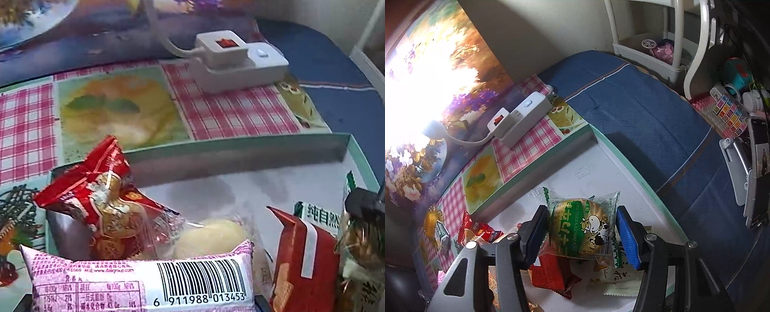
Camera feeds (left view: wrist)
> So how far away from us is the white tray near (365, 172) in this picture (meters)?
That's 0.256 meters.
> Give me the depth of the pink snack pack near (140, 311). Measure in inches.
Around 3.1 inches.
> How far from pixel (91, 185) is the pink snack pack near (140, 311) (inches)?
I get 4.3 inches.
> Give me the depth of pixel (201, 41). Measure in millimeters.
Estimated at 275 millimeters.
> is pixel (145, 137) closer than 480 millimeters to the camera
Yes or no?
Yes
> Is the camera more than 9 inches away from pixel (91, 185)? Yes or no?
No
